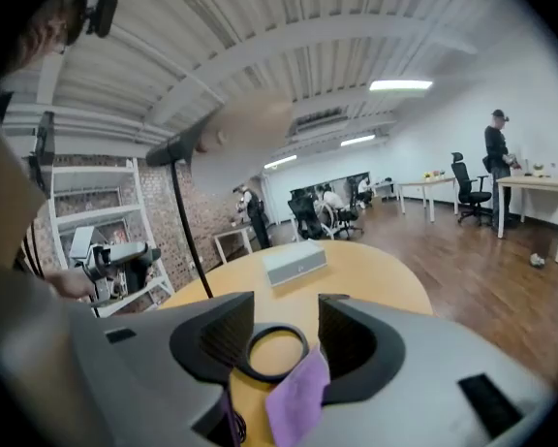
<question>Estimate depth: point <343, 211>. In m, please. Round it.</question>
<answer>2.5 metres</answer>
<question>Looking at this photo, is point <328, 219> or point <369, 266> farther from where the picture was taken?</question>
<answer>point <328, 219></answer>
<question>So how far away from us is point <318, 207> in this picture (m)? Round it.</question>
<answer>2.2 metres</answer>
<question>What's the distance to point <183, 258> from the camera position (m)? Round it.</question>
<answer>2.3 metres</answer>
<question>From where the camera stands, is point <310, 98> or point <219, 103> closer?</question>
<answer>point <219, 103></answer>
